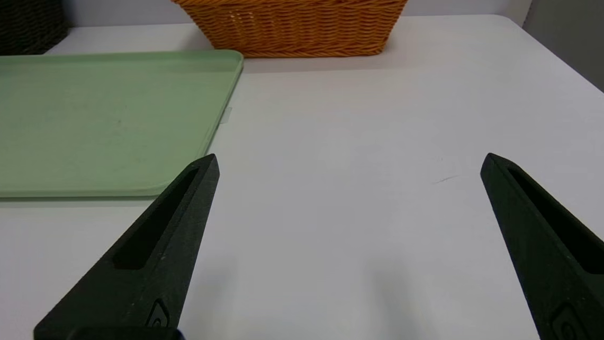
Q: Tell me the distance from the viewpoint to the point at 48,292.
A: 21 cm
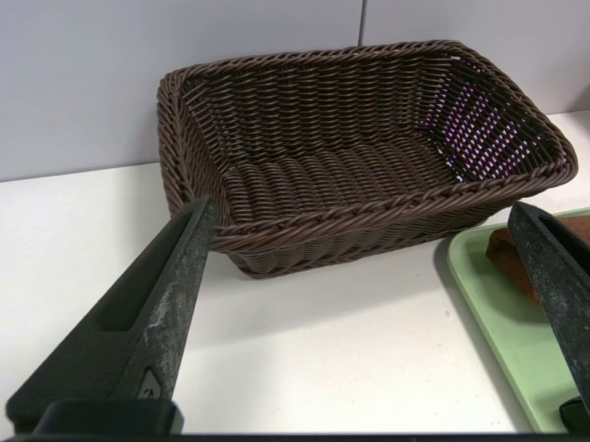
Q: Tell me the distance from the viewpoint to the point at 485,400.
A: 26 cm
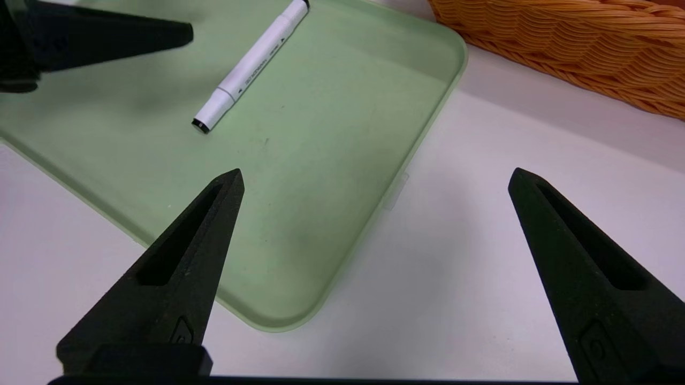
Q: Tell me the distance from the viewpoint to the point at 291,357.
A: 22 cm
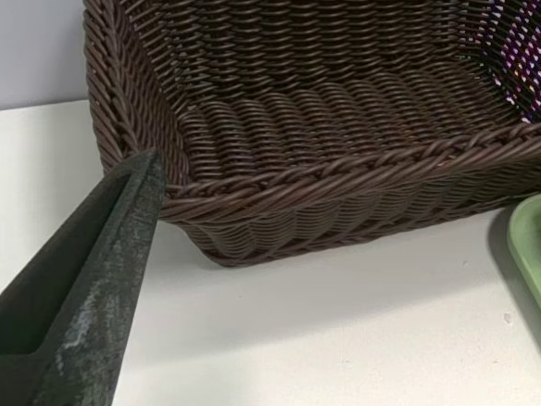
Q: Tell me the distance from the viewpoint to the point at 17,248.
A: 36 cm
